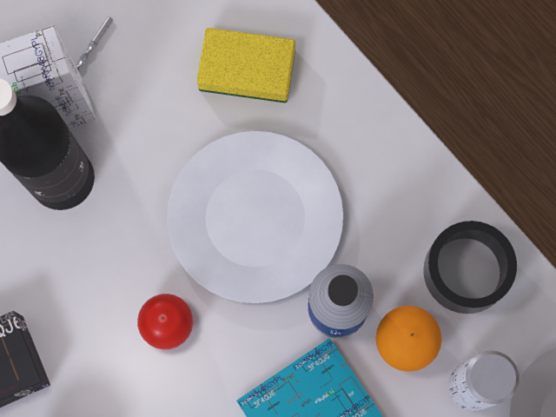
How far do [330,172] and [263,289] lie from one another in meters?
0.154

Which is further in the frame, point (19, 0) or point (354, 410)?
point (19, 0)

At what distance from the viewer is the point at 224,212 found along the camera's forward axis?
1.289m

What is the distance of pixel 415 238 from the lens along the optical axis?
128.4cm

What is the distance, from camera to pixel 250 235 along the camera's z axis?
1282 mm

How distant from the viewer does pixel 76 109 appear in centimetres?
126.8

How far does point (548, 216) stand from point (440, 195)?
0.725m

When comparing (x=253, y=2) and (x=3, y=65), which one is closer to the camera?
(x=3, y=65)

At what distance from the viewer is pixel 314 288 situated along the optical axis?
117.0 cm

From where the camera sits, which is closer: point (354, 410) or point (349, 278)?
point (349, 278)

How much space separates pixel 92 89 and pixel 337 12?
0.822 meters

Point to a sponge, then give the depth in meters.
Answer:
(246, 65), 1.299 meters

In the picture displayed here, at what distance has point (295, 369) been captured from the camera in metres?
1.237

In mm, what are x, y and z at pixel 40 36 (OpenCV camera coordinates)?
(-247, -178, 1172)

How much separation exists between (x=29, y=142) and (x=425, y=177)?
1.516 ft

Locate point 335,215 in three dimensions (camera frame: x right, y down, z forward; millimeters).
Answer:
(65, 8, 1276)

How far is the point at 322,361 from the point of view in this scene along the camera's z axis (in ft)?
4.062

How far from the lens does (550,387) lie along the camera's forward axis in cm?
124.0
